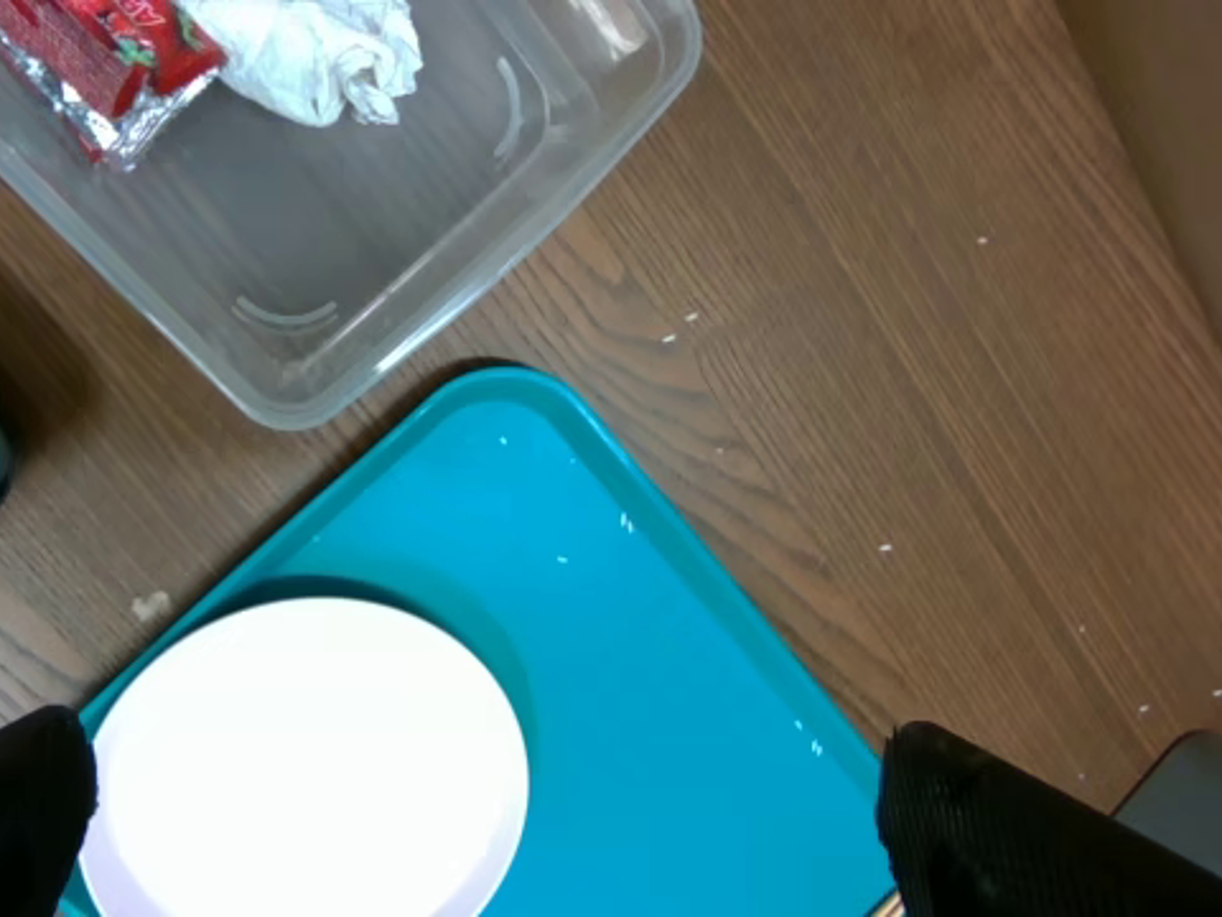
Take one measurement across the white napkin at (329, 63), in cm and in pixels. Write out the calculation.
True span ≈ 6.5 cm
Endpoints: (230, 63), (421, 63)
Span in pixels = 421 − 230 = 191 px
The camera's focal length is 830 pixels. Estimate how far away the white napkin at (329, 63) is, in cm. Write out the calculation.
Depth = focal length × true span ÷ span in pixels = 830 × 6.5 ÷ 191 = 28.2 cm
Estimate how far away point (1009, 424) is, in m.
0.428
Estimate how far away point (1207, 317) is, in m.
0.444
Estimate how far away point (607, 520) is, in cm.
37.7
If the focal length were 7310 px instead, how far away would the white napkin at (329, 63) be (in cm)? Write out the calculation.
Depth = focal length × true span ÷ span in pixels = 7310 × 6.5 ÷ 191 = 248.8 cm
